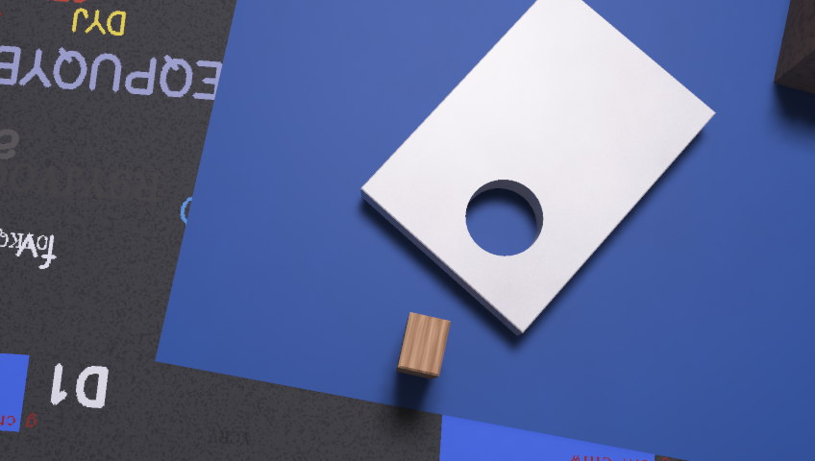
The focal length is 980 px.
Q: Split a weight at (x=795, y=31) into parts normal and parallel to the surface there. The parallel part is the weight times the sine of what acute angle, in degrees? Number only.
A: 90
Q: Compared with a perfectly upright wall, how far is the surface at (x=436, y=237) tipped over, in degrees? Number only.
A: 90
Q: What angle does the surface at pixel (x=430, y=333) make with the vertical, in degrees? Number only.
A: 90
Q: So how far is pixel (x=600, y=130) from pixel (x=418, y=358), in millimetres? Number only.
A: 127
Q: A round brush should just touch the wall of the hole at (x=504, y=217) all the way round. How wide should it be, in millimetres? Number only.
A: 32
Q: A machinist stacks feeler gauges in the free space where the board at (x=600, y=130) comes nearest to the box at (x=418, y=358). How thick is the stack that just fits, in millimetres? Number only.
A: 19
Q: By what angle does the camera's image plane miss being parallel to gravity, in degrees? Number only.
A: 80
